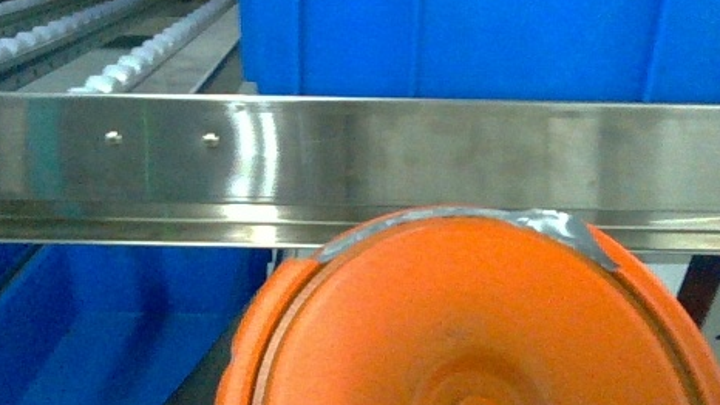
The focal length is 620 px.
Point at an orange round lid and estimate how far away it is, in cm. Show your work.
Location: (461, 365)
Opposite edges: (232, 364), (716, 364)
Span in the image = 716 − 232 = 484 px
Real span ≈ 5.2 cm
Depth = focal length × real span ÷ span in the image = 620 × 5.2 ÷ 484 = 6.7 cm
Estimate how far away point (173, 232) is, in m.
0.383
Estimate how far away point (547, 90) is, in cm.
35.4
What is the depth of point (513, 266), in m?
0.070
